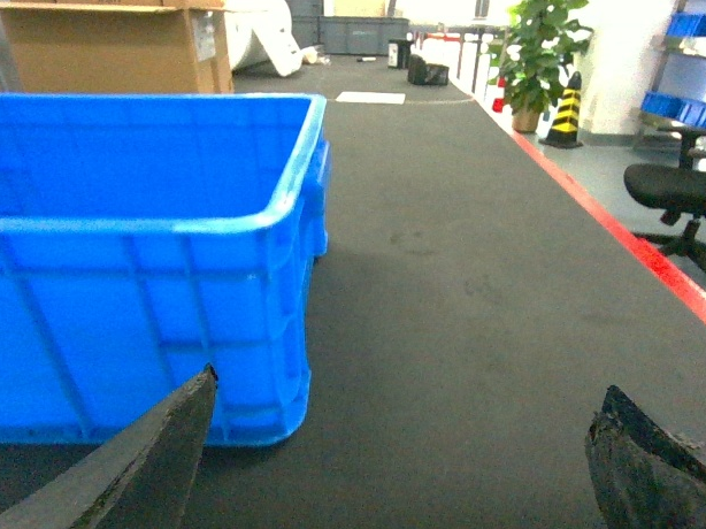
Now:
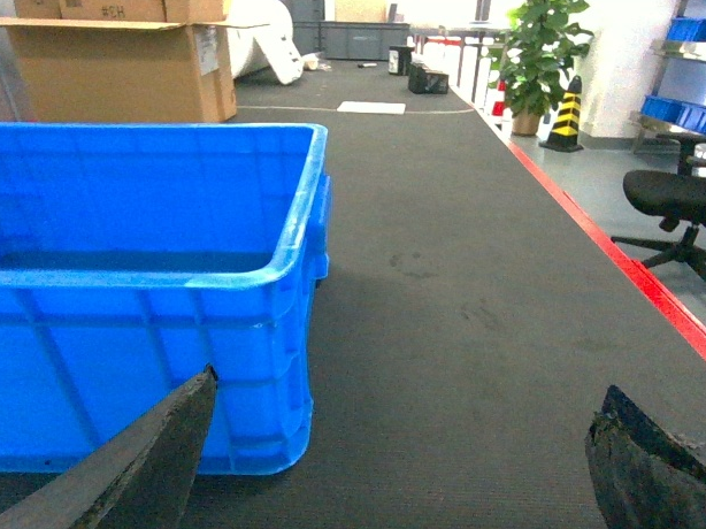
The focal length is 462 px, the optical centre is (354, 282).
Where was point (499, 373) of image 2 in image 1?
[504, 346]
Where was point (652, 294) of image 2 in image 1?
[659, 271]
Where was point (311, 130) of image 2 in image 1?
[308, 101]
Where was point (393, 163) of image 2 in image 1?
[393, 149]
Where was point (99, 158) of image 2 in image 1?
[90, 130]
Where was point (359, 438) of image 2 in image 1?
[359, 410]
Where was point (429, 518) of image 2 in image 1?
[433, 489]
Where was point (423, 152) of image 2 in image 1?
[423, 138]
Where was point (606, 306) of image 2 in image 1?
[613, 283]
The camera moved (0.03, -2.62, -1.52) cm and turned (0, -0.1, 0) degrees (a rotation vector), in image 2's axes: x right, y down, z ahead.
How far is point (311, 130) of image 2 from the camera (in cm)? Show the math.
Same point in image 1: (308, 101)
Lens distortion: small
Without the rotation = (308, 101) rotated by (0, 0.1, 0) degrees = (309, 101)
Shift in y = 101 - 130 = -29 px
Pixels from centre = 101 - 282 = -181 px
Depth = (focal length * move down - pixels from centre * move ahead) / shift = (462 * (-2.62) - (-181) * (-1.52)) / (-29) = (-1210.44 - 275.12) / (-29) = -1485.56 / (-29) = 51.2 cm
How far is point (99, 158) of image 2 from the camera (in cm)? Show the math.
Same point in image 1: (90, 130)
Lens distortion: small
Without the rotation = (90, 130) rotated by (0, 0.1, 0) degrees = (91, 130)
Shift in y = 130 - 158 = -28 px
Pixels from centre = 130 - 282 = -152 px
Depth = (focal length * move down - pixels from centre * move ahead) / shift = (462 * (-2.62) - (-152) * (-1.52)) / (-28) = (-1210.44 - 231.04) / (-28) = -1441.48 / (-28) = 51.5 cm
